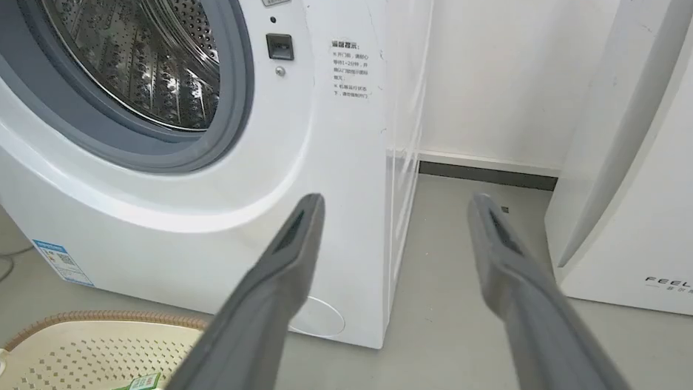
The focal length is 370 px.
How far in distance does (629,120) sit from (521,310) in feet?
1.686

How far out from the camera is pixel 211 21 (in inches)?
12.72

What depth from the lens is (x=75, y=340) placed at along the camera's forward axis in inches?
21.12

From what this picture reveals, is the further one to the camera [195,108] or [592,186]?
[195,108]

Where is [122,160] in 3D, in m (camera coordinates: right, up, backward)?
(-0.280, 0.044, -0.487)

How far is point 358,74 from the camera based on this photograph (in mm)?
299

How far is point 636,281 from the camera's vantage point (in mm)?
561

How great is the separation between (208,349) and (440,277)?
0.698 metres

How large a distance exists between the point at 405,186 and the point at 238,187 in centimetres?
28.6

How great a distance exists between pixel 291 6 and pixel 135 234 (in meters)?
0.408

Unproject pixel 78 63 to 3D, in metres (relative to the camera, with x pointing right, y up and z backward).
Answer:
(-0.366, 0.181, -0.527)

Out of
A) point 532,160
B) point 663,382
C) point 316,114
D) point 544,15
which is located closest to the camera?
point 316,114

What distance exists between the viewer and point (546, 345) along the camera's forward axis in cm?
6.4

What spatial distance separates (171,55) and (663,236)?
87.4 centimetres

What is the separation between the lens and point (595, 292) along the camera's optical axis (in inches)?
23.93

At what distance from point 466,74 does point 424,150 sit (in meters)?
0.233

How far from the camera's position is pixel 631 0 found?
1.436 feet

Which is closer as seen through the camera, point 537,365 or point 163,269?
point 537,365

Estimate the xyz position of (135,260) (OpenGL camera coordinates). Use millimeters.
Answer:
(-322, -100, -597)

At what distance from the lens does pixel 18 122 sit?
50.0 cm

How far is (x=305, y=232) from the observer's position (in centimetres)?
9.6

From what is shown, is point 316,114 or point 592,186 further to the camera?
point 592,186

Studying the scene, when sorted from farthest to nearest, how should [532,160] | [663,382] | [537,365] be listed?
[532,160], [663,382], [537,365]
